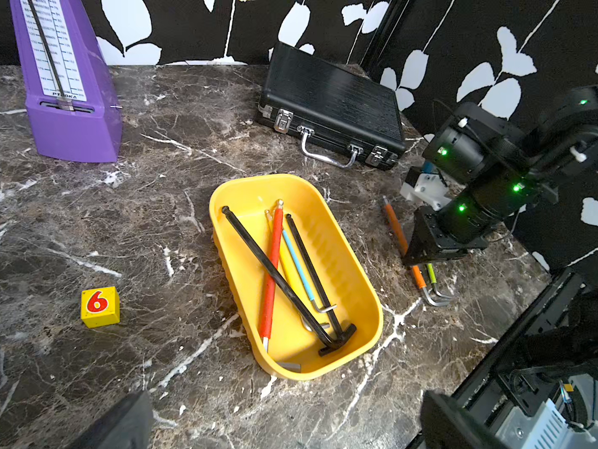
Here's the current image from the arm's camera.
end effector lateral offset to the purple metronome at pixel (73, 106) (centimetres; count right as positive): -27
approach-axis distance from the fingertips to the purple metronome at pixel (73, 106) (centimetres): 32
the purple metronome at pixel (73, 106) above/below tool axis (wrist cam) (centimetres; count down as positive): -7
